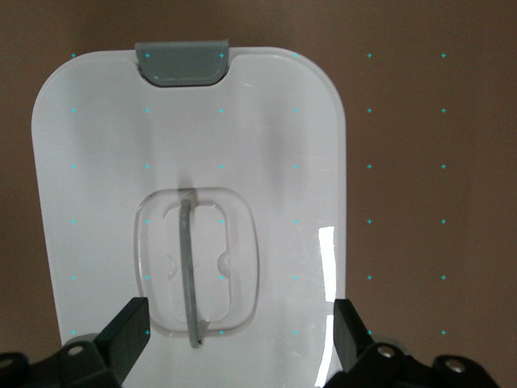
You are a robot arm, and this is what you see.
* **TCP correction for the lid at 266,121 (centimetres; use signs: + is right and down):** (1, -11)
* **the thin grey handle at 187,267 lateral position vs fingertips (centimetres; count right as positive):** -5
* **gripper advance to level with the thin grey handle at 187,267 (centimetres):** 8
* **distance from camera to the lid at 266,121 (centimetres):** 23
